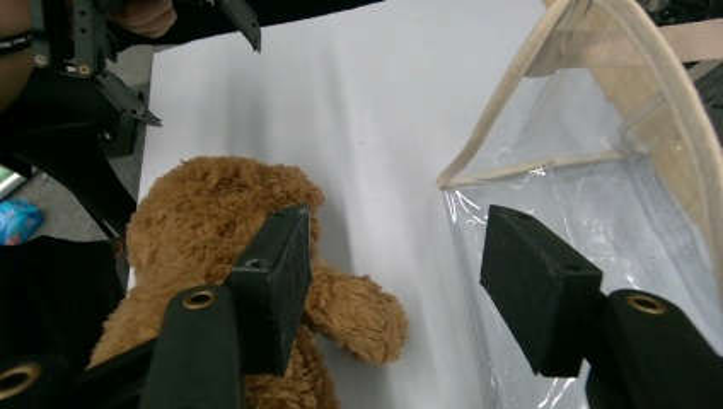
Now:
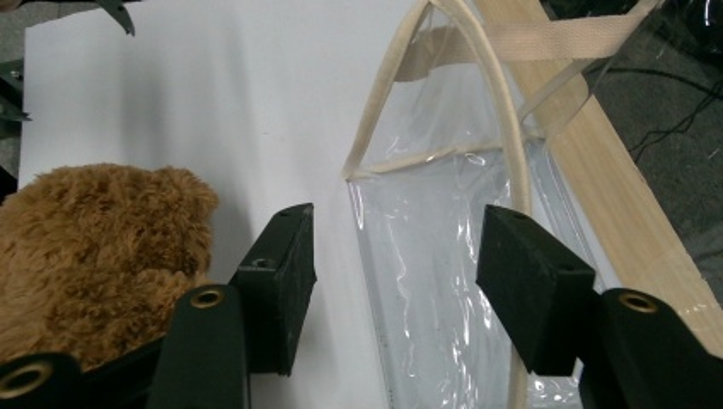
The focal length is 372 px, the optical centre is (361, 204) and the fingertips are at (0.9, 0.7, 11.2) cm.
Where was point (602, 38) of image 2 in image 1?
out of view
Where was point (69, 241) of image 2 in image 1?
[212, 216]
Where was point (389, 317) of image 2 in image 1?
[488, 324]
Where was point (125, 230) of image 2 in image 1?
[256, 212]
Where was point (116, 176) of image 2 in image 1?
[246, 165]
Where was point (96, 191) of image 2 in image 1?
[232, 176]
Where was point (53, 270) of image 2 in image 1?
[199, 240]
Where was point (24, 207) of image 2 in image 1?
[175, 185]
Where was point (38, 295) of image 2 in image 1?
[189, 260]
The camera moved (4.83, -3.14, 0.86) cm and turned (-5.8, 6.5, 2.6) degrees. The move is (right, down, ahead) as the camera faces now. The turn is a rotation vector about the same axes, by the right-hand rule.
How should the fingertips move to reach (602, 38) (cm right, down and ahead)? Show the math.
In image 1: out of view, so can't triangulate
Depth: about 23.8 cm
Right of the camera: about 15.6 cm
Down from the camera: about -10.8 cm
Offset = (right, down, depth) - fingertips = (15.6, -10.8, 23.8) - (0.9, 0.7, 11.2) = (14.7, -11.5, 12.6) cm
Between the fingers? no
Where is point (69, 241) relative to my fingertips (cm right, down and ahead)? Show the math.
In image 1: (212, 216)
Lens distortion: small
Corrected for the turn = (212, 216) rotated by (5.8, -6.5, -2.6) degrees = (160, 186)
Parallax in x = 160 - 69 = 91 px
Pixels from centre = 160 - 361 = -201 px
Depth = (focal length * move right - pixels from centre * move ahead) / parallax = (372 * 4.83 - (-201) * 0.86) / 91 = (1796.76 - (-172.86)) / 91 = 1969.62 / 91 = 21.6 cm
Right of the camera: about -17.2 cm
Down from the camera: about 2.2 cm
Offset = (right, down, depth) - fingertips = (-17.2, 2.2, 21.6) - (0.9, 0.7, 11.2) = (-18.1, 1.5, 10.4) cm
Between the fingers? no
